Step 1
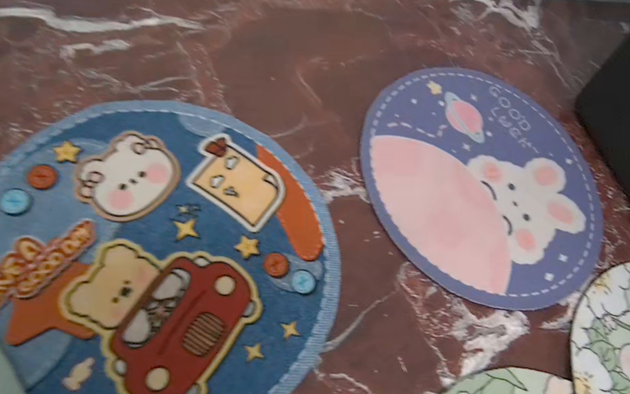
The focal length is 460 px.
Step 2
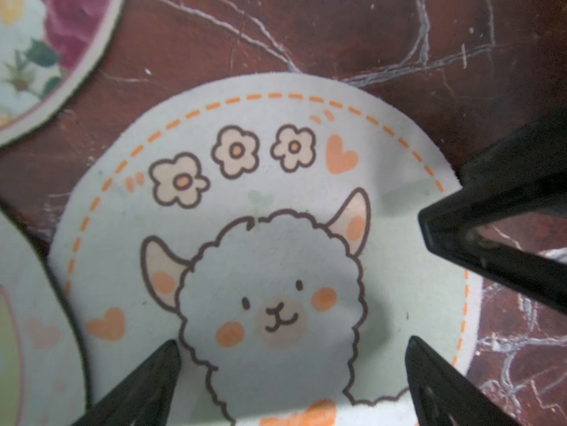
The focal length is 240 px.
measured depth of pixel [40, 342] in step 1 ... 8.1 in
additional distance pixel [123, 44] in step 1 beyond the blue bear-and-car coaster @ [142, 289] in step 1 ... 3.1 in
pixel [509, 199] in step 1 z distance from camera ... 11.9 in
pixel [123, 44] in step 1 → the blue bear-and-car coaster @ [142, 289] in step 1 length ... 6.0 in
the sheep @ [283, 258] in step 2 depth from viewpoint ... 3.9 in
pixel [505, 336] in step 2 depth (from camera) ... 4.4 in
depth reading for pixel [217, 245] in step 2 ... 3.8 in
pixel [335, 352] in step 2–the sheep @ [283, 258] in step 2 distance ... 1.8 in
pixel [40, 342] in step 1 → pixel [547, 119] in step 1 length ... 13.8 in
